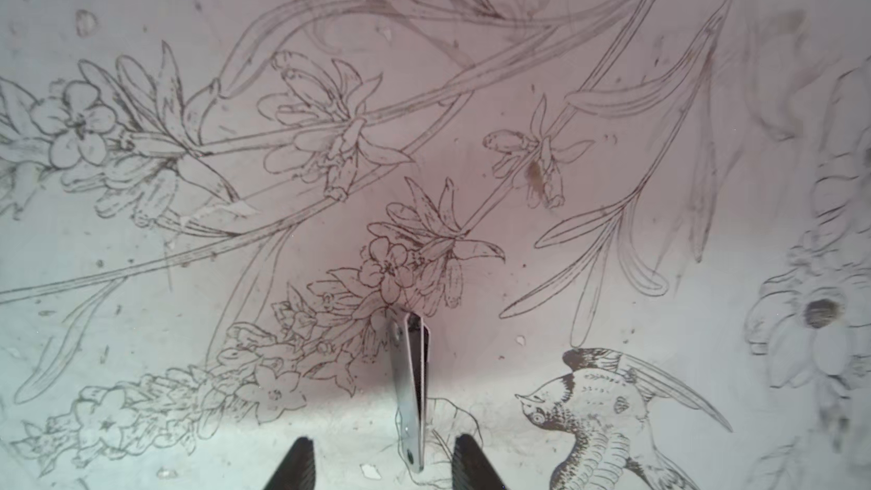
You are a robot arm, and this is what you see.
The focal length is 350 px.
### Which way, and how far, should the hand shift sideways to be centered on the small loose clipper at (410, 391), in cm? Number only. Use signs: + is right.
+0.8

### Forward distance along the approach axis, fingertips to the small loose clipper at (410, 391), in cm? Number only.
3.3

